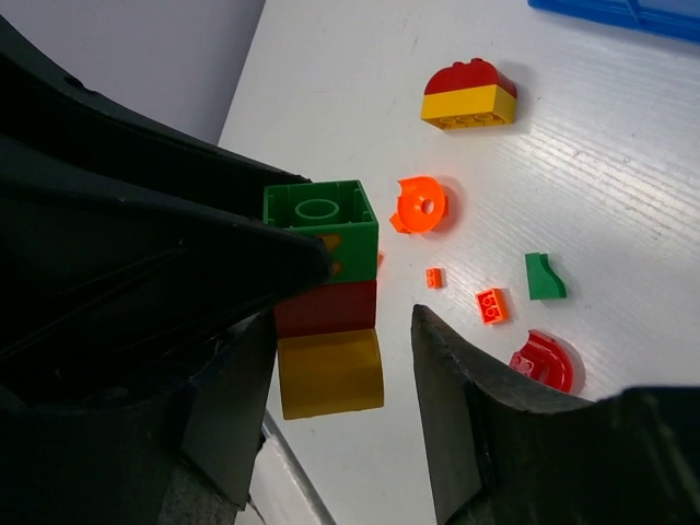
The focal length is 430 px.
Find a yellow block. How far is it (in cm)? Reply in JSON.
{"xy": [329, 371], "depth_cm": 13.1}
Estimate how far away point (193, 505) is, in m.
0.077
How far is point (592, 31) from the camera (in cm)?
28.5
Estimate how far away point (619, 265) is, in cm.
26.6
